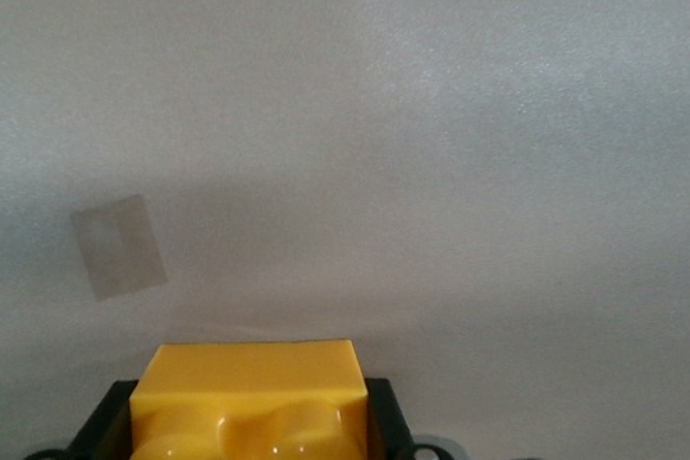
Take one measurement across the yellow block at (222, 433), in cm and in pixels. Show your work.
Physical size: about 5.9 cm
Edges: (134, 433), (365, 433)
Size in pixels = 365 - 134 = 231 px
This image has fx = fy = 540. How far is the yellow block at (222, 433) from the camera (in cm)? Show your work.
Distance = focal length * physical size / size in pixels = 540 * 5.9 / 231 = 13.8 cm
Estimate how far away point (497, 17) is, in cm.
16.8
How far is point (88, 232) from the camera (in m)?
0.169
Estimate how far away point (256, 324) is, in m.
0.174
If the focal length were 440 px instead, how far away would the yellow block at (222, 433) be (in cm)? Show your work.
Distance = focal length * physical size / size in pixels = 440 * 5.9 / 231 = 11.2 cm
